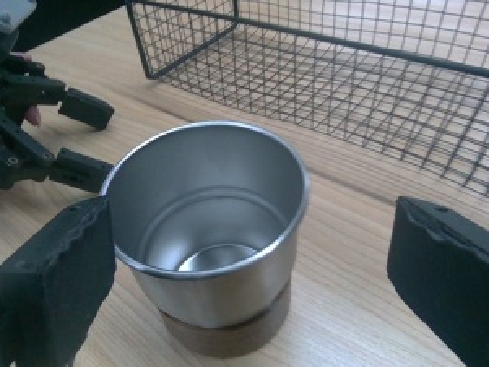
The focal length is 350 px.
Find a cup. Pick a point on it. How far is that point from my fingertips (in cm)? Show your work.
Where the fingertips would meet: pixel (248, 221), depth ≈ 11.2 cm
Cup: pixel (210, 236), depth ≈ 19.5 cm
Ahead = object depth - fingertip depth = 19.5 - 11.2 = 8.3 cm
Right of the fingertips ≈ -1.4 cm
Down from the fingertips ≈ 1.4 cm
Total distance = √(ahead² + right² + down²) = √(8.3² + (-1.4)² + 1.4²) = 8.5 cm
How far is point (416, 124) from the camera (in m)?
0.245
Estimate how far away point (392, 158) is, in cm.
24.3
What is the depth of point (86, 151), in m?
0.293
